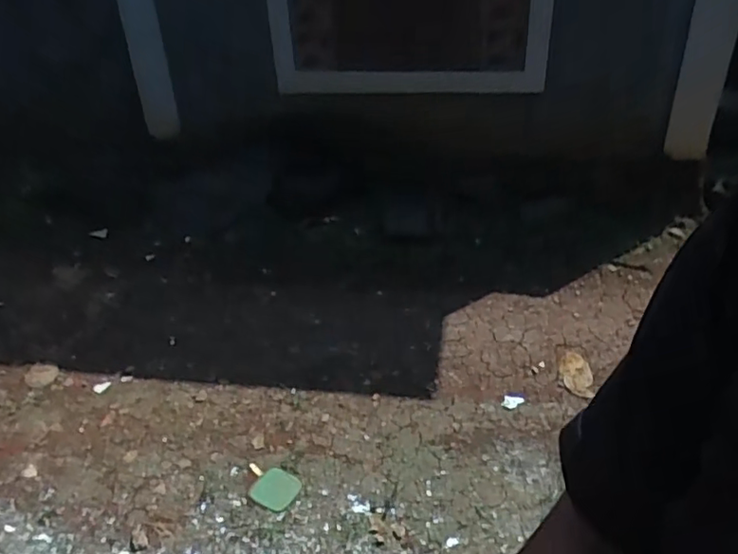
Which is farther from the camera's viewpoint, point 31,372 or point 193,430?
point 31,372

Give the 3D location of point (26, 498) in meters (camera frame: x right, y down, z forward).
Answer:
(-0.982, 0.634, 1.705)

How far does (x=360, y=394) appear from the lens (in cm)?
202.0

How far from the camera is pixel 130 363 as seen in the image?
2.162m

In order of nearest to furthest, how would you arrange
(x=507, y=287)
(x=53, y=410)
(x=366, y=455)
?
(x=366, y=455) < (x=53, y=410) < (x=507, y=287)

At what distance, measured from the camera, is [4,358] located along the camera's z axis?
232.1 cm

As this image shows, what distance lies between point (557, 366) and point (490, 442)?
44.3 cm

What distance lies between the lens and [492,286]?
2674 mm

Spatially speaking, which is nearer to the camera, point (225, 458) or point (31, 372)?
point (225, 458)

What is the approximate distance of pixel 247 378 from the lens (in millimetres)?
2184

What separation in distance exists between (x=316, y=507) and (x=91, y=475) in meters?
0.689

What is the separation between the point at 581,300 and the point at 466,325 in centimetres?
52.3

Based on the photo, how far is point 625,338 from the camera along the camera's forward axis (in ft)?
7.349

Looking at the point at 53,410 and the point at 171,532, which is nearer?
the point at 171,532

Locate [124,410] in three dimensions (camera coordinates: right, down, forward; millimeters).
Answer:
(-819, 447, 1995)

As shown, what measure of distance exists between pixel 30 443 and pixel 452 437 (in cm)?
133.4

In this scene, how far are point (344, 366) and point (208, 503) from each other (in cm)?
63.0

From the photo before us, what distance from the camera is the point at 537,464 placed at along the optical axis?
5.645 ft

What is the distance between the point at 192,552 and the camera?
4.987 feet

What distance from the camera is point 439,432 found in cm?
185.8

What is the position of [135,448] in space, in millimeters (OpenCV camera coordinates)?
(-723, 530, 1841)

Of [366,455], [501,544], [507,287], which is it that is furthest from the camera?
[507,287]

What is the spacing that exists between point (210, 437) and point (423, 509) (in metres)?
0.708
